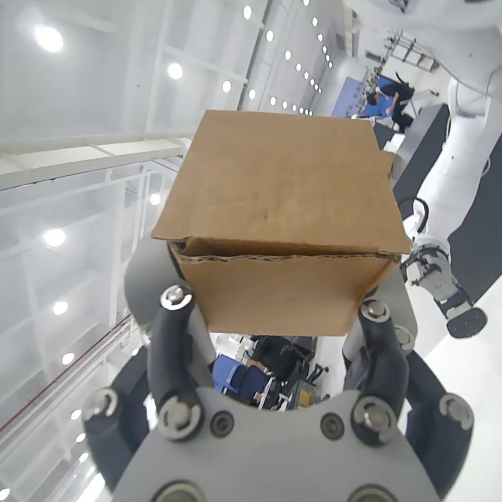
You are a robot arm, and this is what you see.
i wonder if the carton is wider than 100 millimeters Nope.
What's the depth of the carton in this frame? Use millimetres. 86 millimeters.
